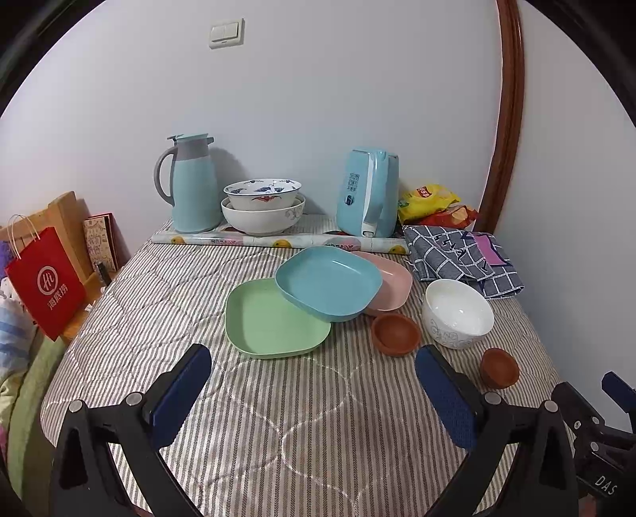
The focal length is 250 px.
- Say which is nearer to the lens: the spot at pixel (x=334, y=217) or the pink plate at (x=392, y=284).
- the pink plate at (x=392, y=284)
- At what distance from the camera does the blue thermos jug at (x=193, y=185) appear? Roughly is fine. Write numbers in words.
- forty-eight centimetres
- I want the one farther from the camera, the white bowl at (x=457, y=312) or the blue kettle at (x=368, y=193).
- the blue kettle
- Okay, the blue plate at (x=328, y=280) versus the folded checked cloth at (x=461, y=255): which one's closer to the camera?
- the blue plate
